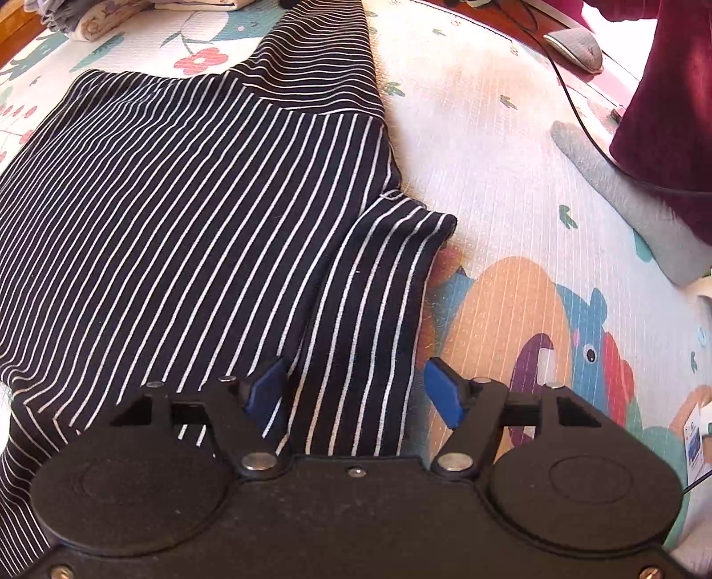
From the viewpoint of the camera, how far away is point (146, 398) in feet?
0.247

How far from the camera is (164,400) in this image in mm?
76

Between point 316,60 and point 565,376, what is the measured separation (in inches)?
13.43

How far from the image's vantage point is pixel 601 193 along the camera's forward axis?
269mm

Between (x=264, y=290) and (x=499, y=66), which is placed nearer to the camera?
(x=264, y=290)

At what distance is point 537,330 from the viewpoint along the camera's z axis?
19.7cm

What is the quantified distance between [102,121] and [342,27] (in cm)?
28.2

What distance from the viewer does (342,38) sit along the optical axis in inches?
11.31

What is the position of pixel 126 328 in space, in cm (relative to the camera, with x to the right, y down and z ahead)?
(-12.9, 2.3, 15.1)

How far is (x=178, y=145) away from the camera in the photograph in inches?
7.92

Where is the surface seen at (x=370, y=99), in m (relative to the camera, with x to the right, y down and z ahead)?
(0.010, -0.154, 0.243)

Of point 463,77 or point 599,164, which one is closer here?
point 599,164

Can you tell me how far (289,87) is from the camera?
24.2 centimetres

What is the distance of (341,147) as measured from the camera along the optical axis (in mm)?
218

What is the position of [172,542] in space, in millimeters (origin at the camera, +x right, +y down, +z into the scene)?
(-28, 39, 33)

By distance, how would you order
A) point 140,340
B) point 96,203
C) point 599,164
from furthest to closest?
point 599,164, point 96,203, point 140,340

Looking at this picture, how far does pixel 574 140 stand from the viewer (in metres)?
0.274

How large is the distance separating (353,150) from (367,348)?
13.7 centimetres

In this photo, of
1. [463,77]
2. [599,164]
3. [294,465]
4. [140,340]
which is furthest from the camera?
[463,77]

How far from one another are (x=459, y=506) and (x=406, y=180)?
0.213m

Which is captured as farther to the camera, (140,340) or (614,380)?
(614,380)

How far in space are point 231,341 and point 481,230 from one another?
17.6 cm

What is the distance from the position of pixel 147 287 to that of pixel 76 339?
0.060 meters
